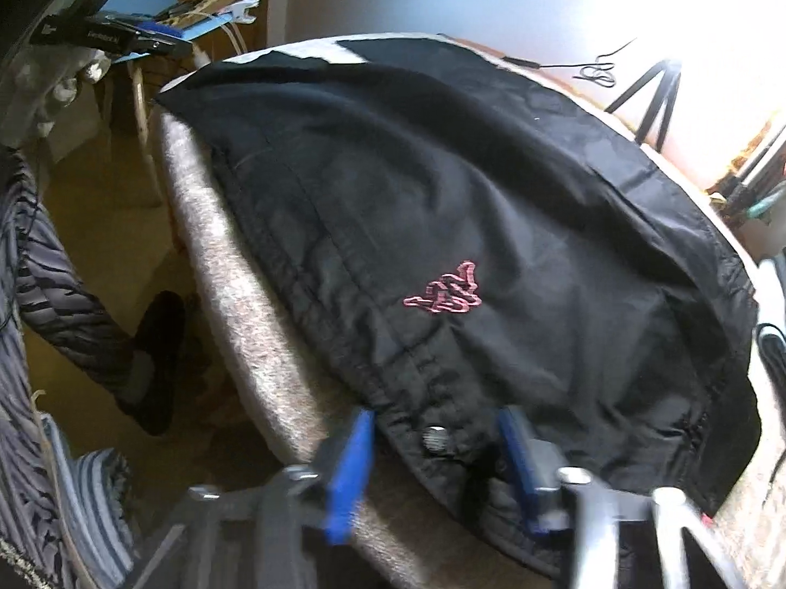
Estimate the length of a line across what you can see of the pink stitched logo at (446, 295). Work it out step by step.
Real size ≈ 1.9 cm
Edge pixels: (436, 279), (457, 313)
Apparent size = sqrt((457 - 436)^2 + (313 - 279)^2) = 40 px
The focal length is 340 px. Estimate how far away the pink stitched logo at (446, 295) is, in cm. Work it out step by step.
Distance from the camera = focal length * real size / apparent size = 340 * 1.9 / 40 = 16.1 cm
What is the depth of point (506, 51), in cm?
53.2
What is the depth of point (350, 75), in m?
0.248
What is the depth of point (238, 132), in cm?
19.0
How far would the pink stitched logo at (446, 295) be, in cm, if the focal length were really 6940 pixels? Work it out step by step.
Distance from the camera = focal length * real size / apparent size = 6940 * 1.9 / 40 = 329.6 cm
